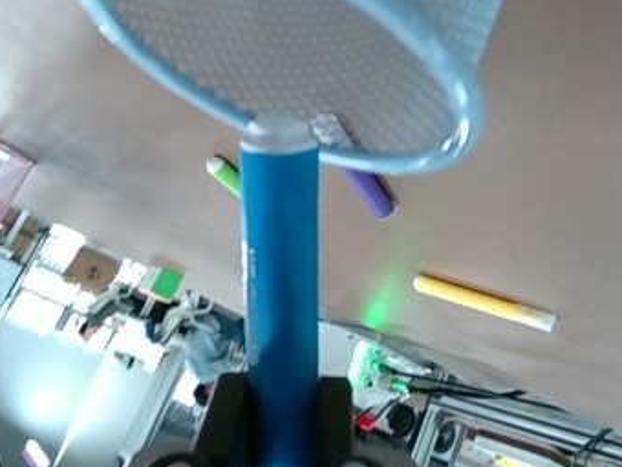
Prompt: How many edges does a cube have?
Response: A cube has twelve edges.

Prompt: Identify whichever of the marker at (280, 270) and the spot at pixel (235, 277) lies farther from the camera. Reply in plain English.
Response: Between the marker at (280, 270) and the spot at pixel (235, 277), the object deeper in the scene is the spot at pixel (235, 277).

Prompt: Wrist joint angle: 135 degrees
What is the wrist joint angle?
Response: The wrist joint angle is 135 degrees.

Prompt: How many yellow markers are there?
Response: Just one

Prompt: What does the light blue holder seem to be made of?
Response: Metal mesh

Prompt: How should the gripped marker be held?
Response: Firmly but without crushing it

